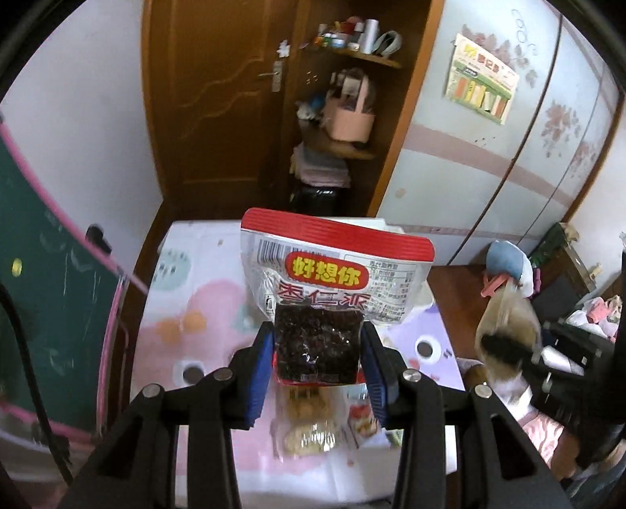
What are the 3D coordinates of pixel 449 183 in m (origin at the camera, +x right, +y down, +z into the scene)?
(0.657, -0.349, 1.027)

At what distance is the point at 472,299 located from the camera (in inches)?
56.48

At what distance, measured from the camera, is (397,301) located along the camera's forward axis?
12.2 centimetres

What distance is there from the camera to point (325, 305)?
0.391ft

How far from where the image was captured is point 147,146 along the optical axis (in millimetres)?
1171

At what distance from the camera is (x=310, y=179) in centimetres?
120.1

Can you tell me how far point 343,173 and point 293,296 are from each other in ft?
4.00

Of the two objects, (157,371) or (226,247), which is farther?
(226,247)

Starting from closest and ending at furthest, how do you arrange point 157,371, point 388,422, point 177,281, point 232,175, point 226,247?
point 388,422 < point 157,371 < point 177,281 < point 226,247 < point 232,175

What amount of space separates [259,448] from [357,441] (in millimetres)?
162

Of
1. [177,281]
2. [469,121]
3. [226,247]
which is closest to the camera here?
[177,281]

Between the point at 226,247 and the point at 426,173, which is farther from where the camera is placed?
the point at 426,173

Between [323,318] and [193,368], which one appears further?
[193,368]

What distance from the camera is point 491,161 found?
0.93 m

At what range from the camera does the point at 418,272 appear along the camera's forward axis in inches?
4.66

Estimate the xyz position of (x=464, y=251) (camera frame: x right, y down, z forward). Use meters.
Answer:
(1.054, -0.033, 1.476)

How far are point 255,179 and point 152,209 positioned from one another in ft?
2.41

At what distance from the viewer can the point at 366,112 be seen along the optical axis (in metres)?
0.91

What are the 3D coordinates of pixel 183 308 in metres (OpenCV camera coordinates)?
(-0.262, 0.105, 0.438)

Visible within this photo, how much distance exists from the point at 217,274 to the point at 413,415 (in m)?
0.51

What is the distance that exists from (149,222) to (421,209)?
5.280 ft

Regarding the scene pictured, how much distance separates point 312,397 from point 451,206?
120.6 centimetres

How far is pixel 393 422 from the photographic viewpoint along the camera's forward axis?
0.06m
